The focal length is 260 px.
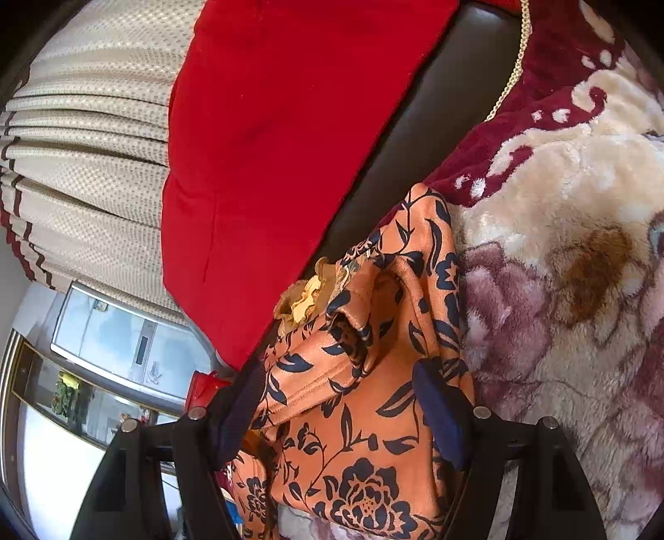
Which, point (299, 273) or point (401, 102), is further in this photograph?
point (299, 273)

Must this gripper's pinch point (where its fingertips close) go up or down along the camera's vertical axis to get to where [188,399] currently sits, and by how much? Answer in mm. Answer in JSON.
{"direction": "down", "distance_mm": 350}

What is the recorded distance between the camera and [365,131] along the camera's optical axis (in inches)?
10.32

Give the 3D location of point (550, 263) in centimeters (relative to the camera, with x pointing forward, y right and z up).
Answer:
(10.3, 12.0, 1.5)

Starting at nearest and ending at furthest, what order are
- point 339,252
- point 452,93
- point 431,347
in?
point 431,347 < point 452,93 < point 339,252

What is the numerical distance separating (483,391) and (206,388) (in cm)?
89.3

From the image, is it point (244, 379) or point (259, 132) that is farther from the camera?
point (259, 132)

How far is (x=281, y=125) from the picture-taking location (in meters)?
0.303

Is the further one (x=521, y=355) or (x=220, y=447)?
(x=521, y=355)

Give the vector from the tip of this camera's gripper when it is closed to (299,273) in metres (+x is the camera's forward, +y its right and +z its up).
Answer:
(0.302, -0.058, 0.065)

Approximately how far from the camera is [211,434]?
65 millimetres

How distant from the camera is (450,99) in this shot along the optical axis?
0.198 metres

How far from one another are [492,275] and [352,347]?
3.91 inches

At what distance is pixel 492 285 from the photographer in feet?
0.443

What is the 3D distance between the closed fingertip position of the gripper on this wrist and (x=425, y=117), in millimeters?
266

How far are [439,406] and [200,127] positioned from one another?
1.719 feet

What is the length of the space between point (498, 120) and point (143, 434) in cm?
32.6

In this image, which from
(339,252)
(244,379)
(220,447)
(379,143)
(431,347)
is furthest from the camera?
(339,252)

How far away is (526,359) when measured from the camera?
99mm

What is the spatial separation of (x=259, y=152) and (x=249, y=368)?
1.164 ft

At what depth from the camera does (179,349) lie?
1307mm

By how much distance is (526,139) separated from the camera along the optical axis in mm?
132

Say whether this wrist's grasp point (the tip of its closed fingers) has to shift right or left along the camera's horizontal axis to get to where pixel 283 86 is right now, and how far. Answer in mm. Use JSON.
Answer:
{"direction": "left", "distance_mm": 71}

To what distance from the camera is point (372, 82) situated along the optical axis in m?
0.223

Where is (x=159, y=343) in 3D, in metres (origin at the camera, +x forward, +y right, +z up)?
(1.256, -1.048, -0.320)

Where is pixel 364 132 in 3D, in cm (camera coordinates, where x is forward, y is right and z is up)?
(26.4, 3.7, 18.9)

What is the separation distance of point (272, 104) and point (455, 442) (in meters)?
0.406
